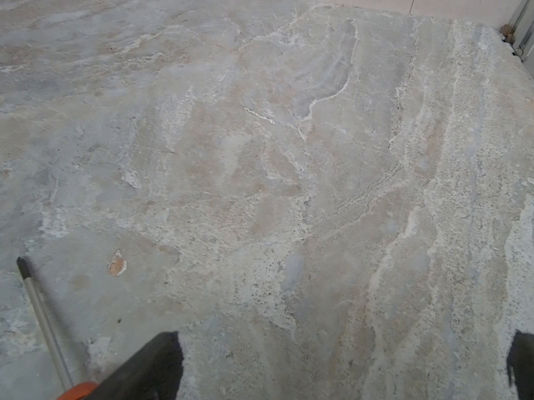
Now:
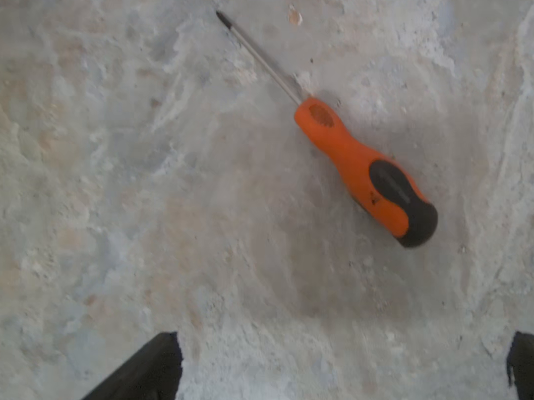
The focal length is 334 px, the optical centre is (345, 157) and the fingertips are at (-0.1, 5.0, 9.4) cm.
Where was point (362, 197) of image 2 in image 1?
out of view
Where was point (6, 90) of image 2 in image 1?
out of view
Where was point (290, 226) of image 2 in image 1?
out of view
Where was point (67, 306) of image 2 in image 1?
out of view
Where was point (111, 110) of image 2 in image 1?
out of view
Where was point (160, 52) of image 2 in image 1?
out of view
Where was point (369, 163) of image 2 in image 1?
out of view
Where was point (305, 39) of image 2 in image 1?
[121, 292]
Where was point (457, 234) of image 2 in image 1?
out of view
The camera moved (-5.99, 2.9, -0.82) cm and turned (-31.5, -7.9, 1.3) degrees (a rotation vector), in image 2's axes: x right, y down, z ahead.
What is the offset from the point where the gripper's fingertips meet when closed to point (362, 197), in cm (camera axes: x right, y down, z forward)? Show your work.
Same point in image 1: out of view, so can't triangulate
Depth ≈ 15.0 cm
Right of the camera = (x − centre x) × depth ÷ focal length = (362 − 345) × 15.0 ÷ 334 = 0.8 cm
Down from the camera = (y − centre y) × depth ÷ focal length = (197 − 157) × 15.0 ÷ 334 = 1.8 cm
Offset = (right, down, depth) − fingertips = (0.8, 1.8, 15.0) − (-0.1, 5.0, 9.4) = (0.9, -3.2, 5.6) cm
Between the fingers? no
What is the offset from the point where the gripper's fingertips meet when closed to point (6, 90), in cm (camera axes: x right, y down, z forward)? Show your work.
Same point in image 1: out of view, so can't triangulate
Depth ≈ 17.5 cm
Right of the camera = (x − centre x) × depth ÷ focal length = (6 − 345) × 17.5 ÷ 334 = -17.8 cm
Down from the camera = (y − centre y) × depth ÷ focal length = (90 − 157) × 17.5 ÷ 334 = -3.5 cm
Offset = (right, down, depth) − fingertips = (-17.8, -3.5, 17.5) − (-0.1, 5.0, 9.4) = (-17.7, -8.5, 8.1) cm
Between the fingers? no
